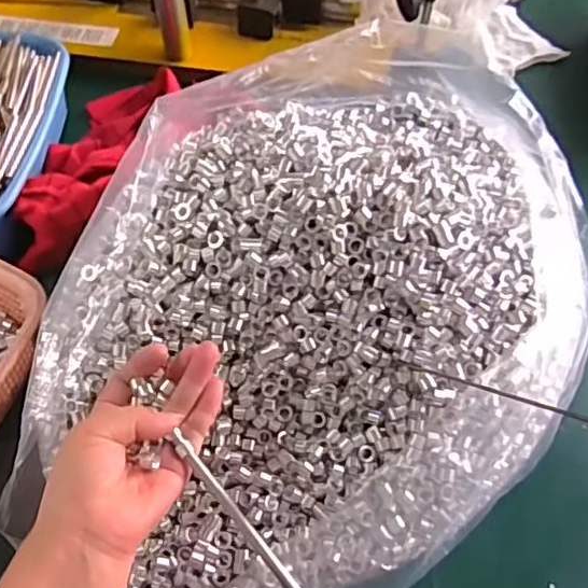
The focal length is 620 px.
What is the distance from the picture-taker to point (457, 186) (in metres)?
0.503

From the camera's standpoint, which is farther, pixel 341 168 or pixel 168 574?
pixel 341 168

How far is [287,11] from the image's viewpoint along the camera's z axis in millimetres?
806

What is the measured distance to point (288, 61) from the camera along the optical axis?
53.5cm

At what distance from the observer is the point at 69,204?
55.1 cm

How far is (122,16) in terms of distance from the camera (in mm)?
827

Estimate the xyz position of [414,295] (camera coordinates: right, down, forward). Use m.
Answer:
(0.084, 0.006, 0.455)

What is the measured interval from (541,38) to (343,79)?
32.8cm

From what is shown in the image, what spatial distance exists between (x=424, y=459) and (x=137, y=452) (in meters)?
0.191

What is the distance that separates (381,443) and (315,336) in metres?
0.093

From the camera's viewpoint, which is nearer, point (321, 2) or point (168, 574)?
point (168, 574)

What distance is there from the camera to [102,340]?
0.455 m

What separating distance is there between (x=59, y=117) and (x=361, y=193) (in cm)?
41.9

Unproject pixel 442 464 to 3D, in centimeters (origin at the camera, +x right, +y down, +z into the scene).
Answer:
(9.9, 11.7, 41.0)

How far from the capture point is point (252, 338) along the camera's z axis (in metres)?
0.471

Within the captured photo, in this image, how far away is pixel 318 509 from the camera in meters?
0.419

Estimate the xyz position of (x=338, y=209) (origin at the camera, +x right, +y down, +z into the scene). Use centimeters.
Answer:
(3.1, -5.6, 46.6)

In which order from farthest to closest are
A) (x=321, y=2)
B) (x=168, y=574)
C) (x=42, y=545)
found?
1. (x=321, y=2)
2. (x=168, y=574)
3. (x=42, y=545)

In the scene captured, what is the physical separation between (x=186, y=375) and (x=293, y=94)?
0.286m

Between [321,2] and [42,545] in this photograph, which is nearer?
[42,545]

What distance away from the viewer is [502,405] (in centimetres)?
43.1

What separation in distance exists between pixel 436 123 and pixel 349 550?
398 millimetres

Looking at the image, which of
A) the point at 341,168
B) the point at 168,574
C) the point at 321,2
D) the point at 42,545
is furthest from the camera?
the point at 321,2
